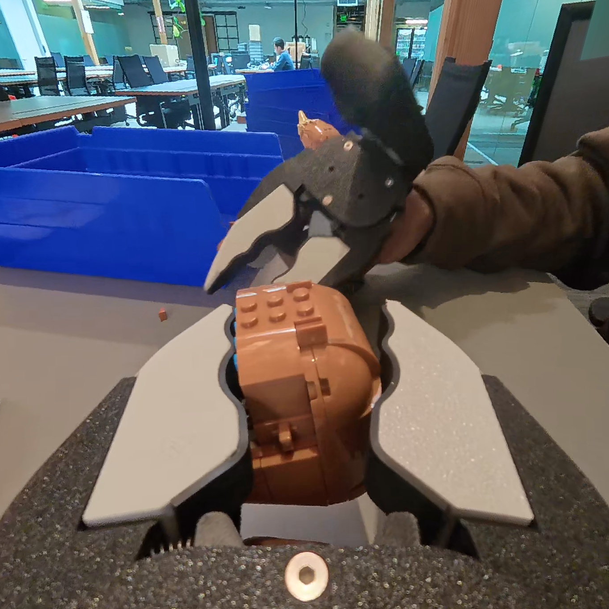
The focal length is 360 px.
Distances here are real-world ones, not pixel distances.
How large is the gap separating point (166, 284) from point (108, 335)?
0.270 ft

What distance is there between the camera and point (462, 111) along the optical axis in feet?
3.06

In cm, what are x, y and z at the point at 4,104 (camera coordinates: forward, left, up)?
(240.7, 190.2, 125.2)

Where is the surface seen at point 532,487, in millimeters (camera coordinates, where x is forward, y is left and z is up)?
(62, -41, -34)

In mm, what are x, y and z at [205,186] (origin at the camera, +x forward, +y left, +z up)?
(277, 75, 87)

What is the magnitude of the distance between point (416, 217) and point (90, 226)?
0.28 m

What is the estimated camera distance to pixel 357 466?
95mm

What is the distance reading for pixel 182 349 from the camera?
0.330 ft

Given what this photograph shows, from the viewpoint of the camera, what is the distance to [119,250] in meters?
0.34

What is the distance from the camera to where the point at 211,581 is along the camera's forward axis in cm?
4.6

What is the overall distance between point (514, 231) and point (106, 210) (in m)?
0.35

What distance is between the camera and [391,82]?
0.548 ft

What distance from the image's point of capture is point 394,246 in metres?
0.29

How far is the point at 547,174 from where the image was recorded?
336mm

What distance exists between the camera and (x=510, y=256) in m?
0.35
